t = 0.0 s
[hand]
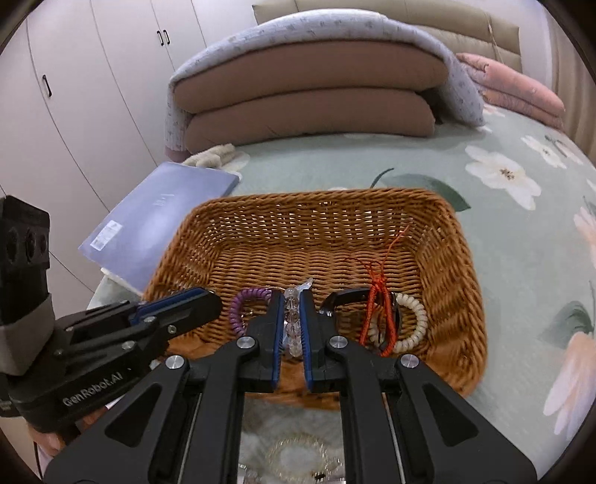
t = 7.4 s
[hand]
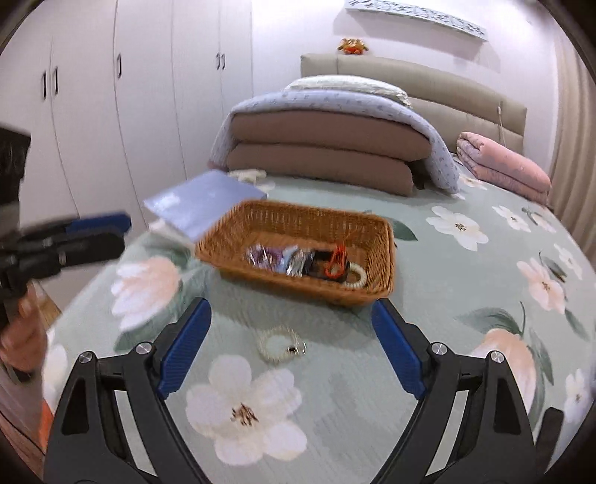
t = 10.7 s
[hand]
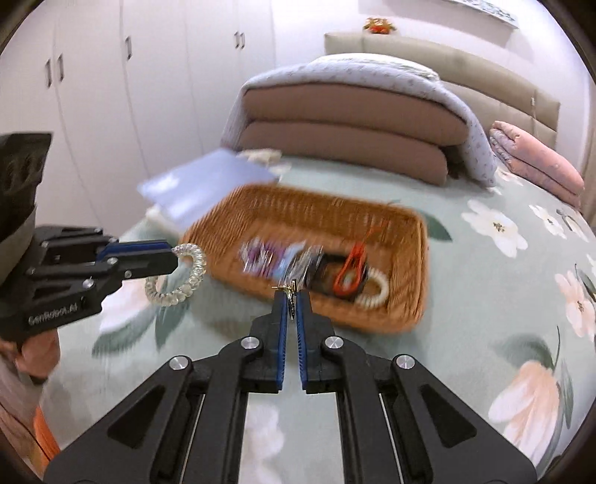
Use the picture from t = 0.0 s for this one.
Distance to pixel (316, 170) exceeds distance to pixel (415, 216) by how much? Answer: 17.2 cm
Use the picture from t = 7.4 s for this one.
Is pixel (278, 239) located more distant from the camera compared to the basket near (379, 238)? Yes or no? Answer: Yes
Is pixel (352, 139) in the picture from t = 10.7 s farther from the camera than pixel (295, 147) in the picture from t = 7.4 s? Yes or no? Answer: No
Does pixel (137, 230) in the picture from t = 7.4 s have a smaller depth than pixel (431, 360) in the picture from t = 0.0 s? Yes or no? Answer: No
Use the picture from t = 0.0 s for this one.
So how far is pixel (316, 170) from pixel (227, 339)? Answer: 29.7 cm
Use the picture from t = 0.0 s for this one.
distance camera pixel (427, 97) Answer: 42.5 cm
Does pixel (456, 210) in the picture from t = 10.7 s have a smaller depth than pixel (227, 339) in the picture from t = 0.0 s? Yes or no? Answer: No
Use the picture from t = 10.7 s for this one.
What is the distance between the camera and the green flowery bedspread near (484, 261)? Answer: 29.0 cm
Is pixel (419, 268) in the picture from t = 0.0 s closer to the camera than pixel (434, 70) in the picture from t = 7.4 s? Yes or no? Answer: Yes
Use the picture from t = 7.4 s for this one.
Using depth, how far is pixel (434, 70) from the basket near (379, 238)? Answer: 167.6 cm
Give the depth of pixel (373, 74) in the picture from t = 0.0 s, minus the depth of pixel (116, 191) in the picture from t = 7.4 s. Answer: -55.8 cm
